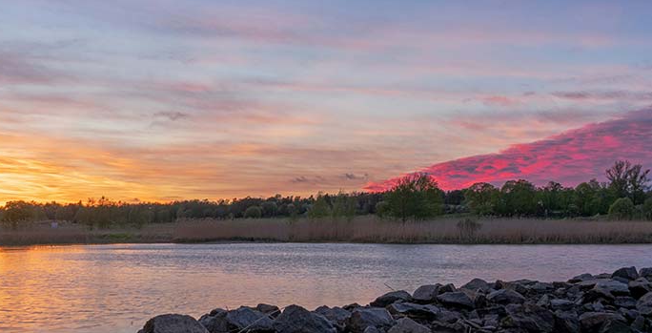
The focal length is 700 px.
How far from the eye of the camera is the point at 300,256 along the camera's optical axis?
26.7 meters

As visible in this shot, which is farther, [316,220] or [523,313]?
[316,220]

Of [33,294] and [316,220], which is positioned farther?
[316,220]

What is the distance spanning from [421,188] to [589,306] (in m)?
35.7

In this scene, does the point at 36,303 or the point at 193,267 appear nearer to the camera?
the point at 36,303

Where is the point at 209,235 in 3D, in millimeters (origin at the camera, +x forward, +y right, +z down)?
(39957, -6577, 3896)

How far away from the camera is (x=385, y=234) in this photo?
36.3 meters

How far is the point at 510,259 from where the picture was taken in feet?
79.1

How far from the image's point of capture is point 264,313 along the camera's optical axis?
976cm

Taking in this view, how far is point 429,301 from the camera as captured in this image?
1104cm

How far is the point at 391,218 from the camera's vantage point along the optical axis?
153 ft

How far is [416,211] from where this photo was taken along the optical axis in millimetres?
46055

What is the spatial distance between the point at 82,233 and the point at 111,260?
24367mm

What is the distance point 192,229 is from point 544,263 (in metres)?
23.5

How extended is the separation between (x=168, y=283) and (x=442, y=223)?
74.6 ft

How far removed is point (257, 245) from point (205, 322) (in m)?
26.1

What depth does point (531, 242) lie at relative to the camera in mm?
33210

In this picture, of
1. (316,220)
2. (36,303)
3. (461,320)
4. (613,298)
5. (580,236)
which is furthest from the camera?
(316,220)

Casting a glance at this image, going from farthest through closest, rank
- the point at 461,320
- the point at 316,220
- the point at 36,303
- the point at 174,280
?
the point at 316,220
the point at 174,280
the point at 36,303
the point at 461,320

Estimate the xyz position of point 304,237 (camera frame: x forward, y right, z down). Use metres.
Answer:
(37.84, -1.14, 3.82)

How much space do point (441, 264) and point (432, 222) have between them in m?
16.4

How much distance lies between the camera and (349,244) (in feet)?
116

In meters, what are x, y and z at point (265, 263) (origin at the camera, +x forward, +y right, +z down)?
(23.12, -1.98, 3.21)
